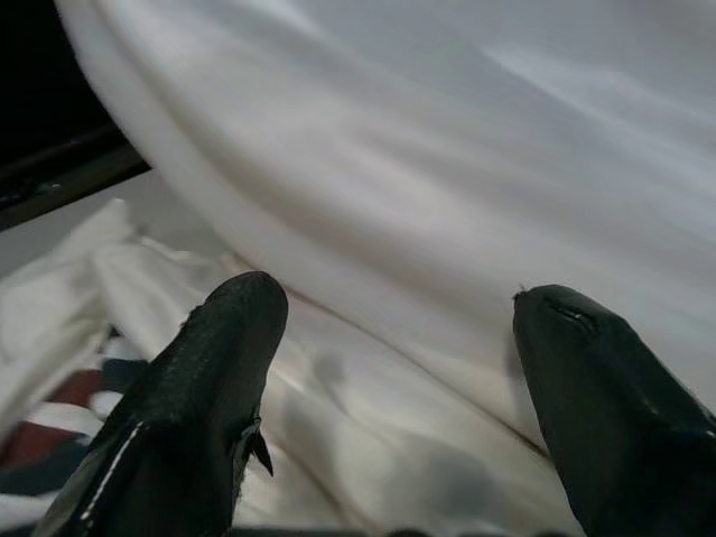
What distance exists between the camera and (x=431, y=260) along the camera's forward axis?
13.3 cm

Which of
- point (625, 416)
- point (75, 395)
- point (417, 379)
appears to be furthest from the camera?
point (75, 395)

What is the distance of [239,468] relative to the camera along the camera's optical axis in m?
0.08

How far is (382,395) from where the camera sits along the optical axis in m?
0.14

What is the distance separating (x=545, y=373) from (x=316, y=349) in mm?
80

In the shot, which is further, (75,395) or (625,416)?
(75,395)

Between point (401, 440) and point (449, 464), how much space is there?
15mm

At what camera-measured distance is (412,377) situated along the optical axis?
0.449 ft

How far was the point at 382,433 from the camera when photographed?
0.421ft

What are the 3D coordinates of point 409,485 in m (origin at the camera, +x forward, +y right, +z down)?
(0.115, 0.013, 0.055)

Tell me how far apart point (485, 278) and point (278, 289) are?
57 millimetres

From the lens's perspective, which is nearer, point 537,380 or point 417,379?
point 537,380

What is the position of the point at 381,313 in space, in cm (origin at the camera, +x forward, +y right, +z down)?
(14.9, 0.8, 1.5)

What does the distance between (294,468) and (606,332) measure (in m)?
0.10

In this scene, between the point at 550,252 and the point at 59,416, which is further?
the point at 59,416

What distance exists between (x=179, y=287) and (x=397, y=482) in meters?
0.14

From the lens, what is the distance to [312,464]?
0.436 feet

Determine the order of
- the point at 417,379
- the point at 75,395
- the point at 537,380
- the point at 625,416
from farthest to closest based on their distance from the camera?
the point at 75,395
the point at 417,379
the point at 537,380
the point at 625,416

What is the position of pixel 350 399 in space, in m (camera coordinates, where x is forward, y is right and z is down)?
(0.138, -0.002, 0.040)

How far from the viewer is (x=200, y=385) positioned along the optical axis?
6.3 cm

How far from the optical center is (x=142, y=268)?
0.809 feet

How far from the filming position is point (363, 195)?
0.14m

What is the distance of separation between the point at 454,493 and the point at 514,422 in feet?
0.08
